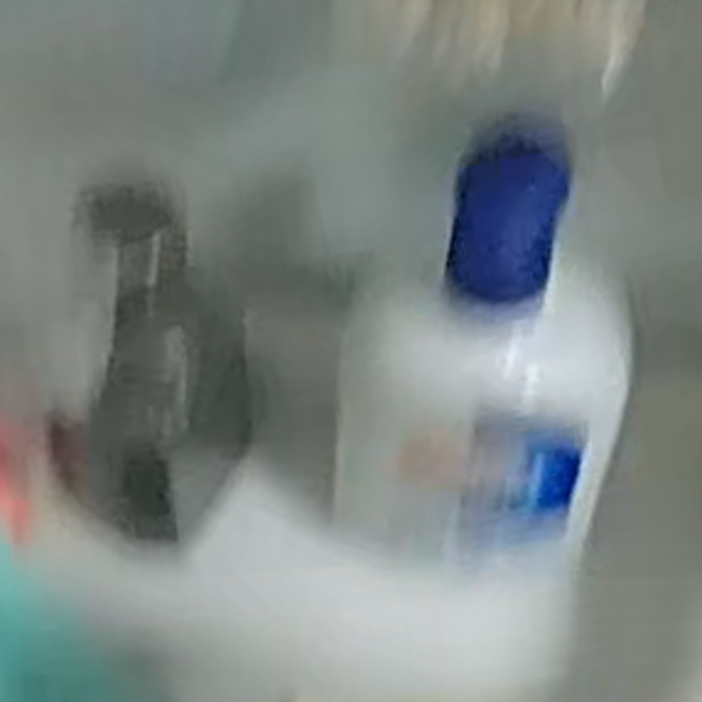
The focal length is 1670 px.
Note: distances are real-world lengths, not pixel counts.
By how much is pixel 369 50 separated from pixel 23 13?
0.534 feet

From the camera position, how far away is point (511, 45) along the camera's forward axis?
1.287 ft

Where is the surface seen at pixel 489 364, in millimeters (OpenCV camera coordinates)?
(42, 4, 514)

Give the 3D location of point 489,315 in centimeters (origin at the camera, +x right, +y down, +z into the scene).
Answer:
(4.0, -1.0, 49.7)

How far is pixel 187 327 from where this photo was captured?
533mm

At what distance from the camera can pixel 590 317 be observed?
0.53m

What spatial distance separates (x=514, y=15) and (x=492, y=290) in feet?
0.39

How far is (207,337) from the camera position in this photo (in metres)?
0.54

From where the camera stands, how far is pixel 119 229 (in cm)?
48.3

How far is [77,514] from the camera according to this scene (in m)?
0.59

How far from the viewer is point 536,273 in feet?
1.60

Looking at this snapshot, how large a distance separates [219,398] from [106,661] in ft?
0.35

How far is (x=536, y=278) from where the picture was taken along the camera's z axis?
1.604ft

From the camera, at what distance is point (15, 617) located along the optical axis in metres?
0.57

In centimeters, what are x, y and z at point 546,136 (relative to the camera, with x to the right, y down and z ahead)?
(5.1, -5.7, 45.9)
